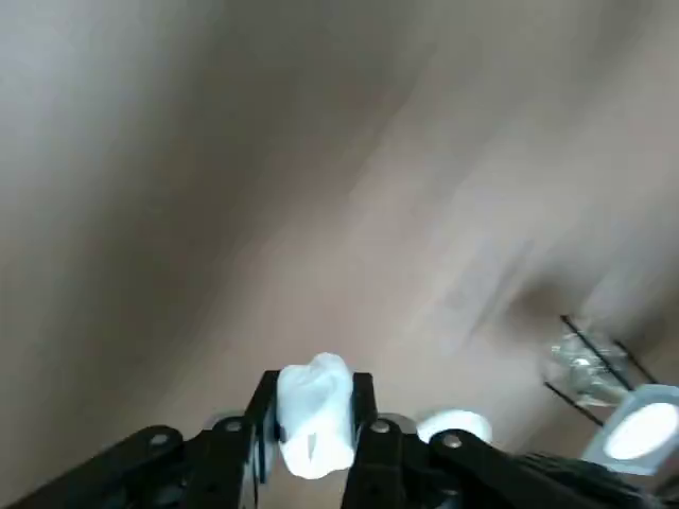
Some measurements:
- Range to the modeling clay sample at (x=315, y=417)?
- 133 mm
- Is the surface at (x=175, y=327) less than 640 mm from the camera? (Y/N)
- Y
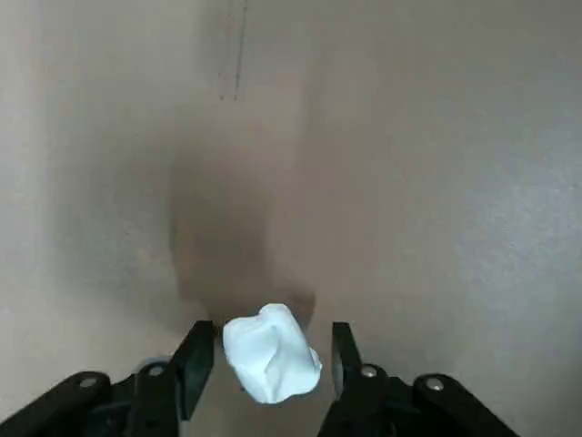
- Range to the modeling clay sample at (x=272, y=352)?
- 138 mm
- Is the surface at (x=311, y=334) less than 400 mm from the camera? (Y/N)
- Y
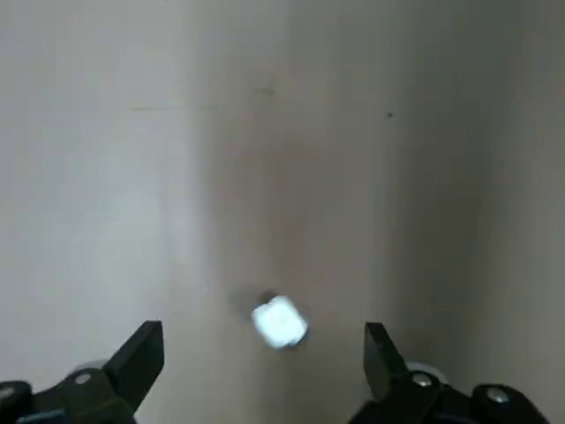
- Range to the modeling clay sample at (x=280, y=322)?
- 296 mm
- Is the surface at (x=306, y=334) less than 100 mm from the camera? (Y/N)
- N
